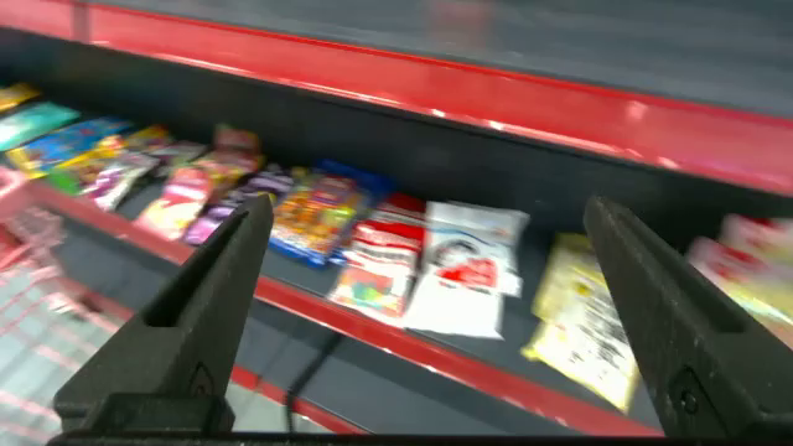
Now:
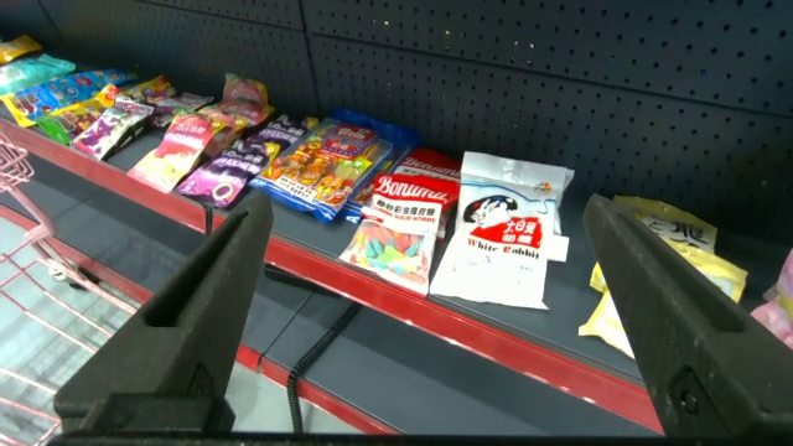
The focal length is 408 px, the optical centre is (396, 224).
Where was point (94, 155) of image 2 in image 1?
[102, 206]
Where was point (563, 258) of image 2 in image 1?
[516, 294]
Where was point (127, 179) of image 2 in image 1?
[134, 228]
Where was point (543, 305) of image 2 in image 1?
[499, 335]
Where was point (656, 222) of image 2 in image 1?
[592, 258]
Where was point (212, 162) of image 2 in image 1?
[211, 211]
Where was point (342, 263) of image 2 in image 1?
[329, 302]
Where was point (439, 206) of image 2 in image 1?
[411, 251]
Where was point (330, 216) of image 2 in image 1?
[319, 261]
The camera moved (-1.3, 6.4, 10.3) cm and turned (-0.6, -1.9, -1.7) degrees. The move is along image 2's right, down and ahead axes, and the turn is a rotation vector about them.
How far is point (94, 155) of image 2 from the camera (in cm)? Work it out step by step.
In image 1: (102, 206)
Lens distortion: small
With the camera's turn undone = (102, 206) rotated by (0.6, 1.9, 1.7) degrees = (123, 194)
Parallax in y = 194 - 155 = 39 px
Pixels from centre = 194 - 224 = -30 px
Depth = (focal length · move down - pixels from centre · move ahead) / parallax = (408 · 6.4 - (-30) · 10.3) / 39 = (2611.2 - (-309)) / 39 = 2920.2 / 39 = 74.9 cm
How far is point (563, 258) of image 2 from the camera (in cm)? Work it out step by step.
In image 1: (516, 294)
Lens distortion: small
With the camera's turn undone = (516, 294) rotated by (0.6, 1.9, 1.7) degrees = (529, 294)
Parallax in y = 294 - 258 = 36 px
Pixels from centre = 294 - 224 = 70 px
Depth = (focal length · move down - pixels from centre · move ahead) / parallax = (408 · 6.4 - 70 · 10.3) / 36 = (2611.2 - 721) / 36 = 1890.2 / 36 = 52.5 cm
